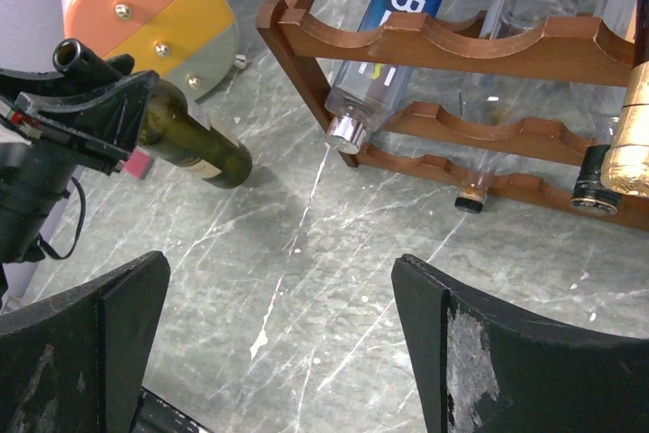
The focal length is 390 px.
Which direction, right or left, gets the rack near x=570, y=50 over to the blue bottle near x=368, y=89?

left

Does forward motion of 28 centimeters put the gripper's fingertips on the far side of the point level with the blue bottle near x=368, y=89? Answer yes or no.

Yes

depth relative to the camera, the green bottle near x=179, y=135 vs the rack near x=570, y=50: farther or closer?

farther

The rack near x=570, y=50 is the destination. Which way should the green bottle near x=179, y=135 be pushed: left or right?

right

